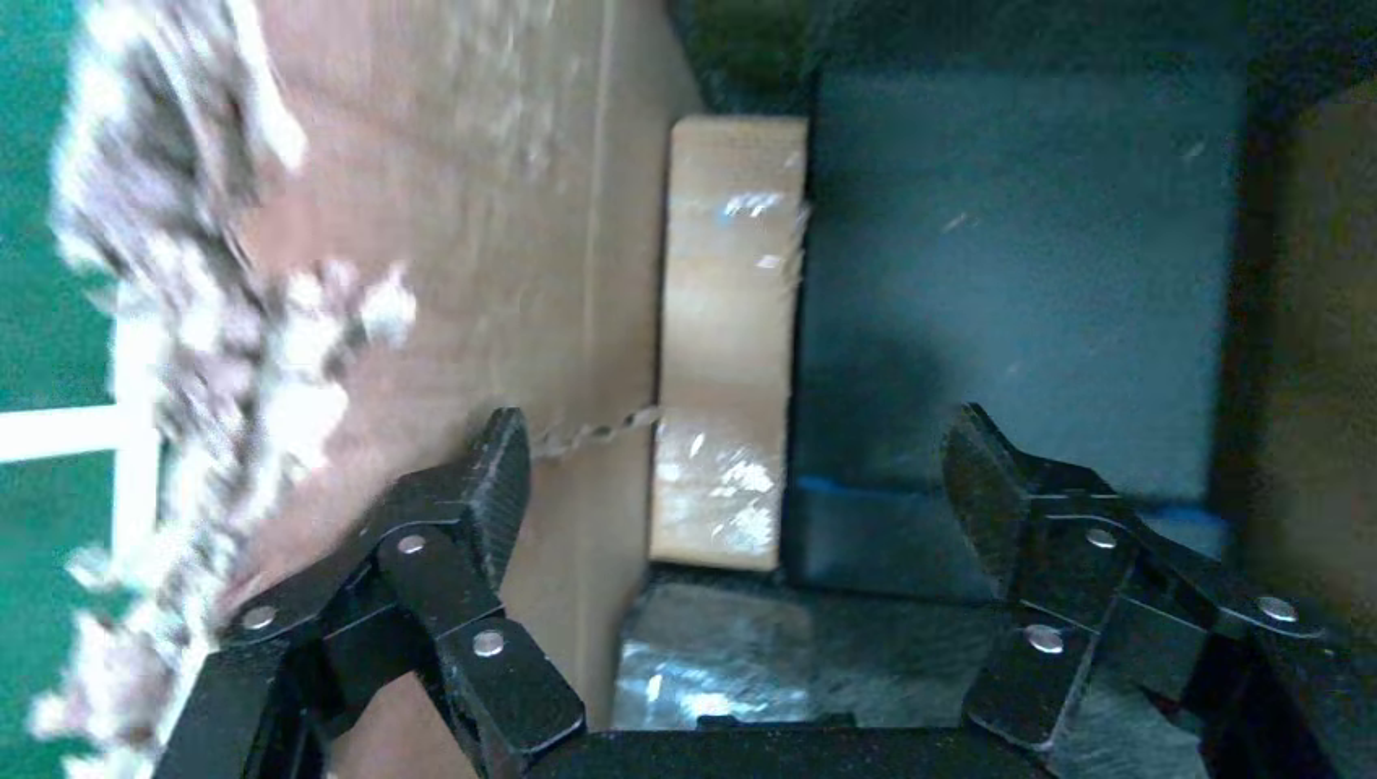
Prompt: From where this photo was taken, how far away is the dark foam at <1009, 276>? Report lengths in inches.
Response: 11.9 in

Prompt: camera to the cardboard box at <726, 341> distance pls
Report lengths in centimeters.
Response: 29.6 cm

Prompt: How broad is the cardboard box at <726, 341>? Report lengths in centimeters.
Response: 5.5 cm

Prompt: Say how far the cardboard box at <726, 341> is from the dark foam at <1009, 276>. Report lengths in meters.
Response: 0.125 m

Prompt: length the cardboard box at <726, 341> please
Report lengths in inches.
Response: 7.4 in

